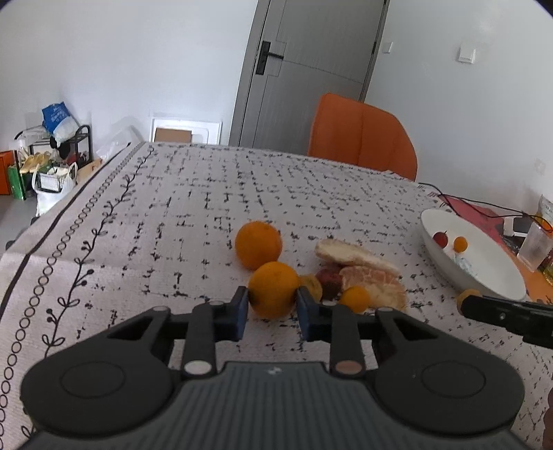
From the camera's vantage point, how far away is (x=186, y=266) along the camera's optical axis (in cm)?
20.3

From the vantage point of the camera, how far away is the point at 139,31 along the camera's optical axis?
1065mm

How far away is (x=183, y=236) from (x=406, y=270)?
0.794 ft

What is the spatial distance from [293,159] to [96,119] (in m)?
1.610

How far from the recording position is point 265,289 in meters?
0.147

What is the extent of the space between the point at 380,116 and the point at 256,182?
71.2cm

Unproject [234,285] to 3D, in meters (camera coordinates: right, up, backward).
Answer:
(-0.032, -0.043, -0.200)

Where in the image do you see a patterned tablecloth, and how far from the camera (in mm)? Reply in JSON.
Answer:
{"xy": [173, 215], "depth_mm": 255}

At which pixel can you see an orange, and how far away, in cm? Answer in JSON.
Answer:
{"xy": [274, 289], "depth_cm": 14.7}

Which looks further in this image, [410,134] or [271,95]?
[271,95]

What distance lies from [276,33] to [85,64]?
1278 mm

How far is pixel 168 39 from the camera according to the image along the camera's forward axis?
1.158 meters

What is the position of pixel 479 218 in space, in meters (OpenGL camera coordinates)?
(0.586, 0.037, -0.562)

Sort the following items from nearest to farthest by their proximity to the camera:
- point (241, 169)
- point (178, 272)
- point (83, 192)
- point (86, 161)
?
point (178, 272) < point (83, 192) < point (241, 169) < point (86, 161)

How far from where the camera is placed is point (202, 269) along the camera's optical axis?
0.205m

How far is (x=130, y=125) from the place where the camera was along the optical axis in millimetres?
1411

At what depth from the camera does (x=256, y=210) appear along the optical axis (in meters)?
0.294

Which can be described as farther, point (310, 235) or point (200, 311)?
point (310, 235)

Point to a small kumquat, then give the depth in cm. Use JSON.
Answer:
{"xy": [355, 298], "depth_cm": 19.3}

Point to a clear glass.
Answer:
(536, 248)

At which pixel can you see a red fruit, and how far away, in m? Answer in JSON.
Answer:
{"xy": [328, 279], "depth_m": 0.205}

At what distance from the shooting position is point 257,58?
4.408 ft
